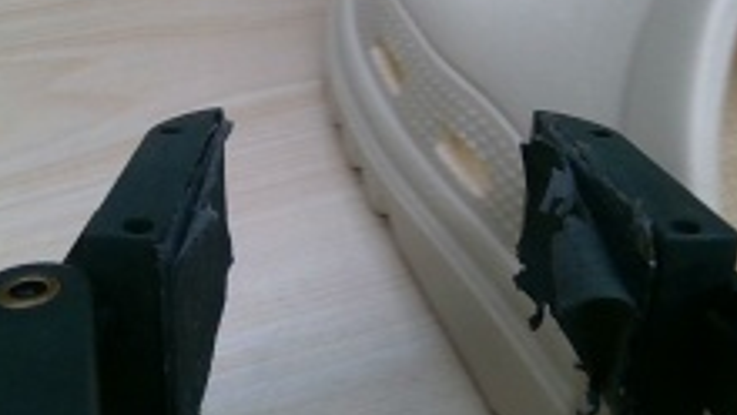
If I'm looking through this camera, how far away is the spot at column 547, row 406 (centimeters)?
14.5 centimetres
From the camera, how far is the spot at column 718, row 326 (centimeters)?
7.6 centimetres
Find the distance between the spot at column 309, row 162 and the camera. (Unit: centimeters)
20.2 centimetres
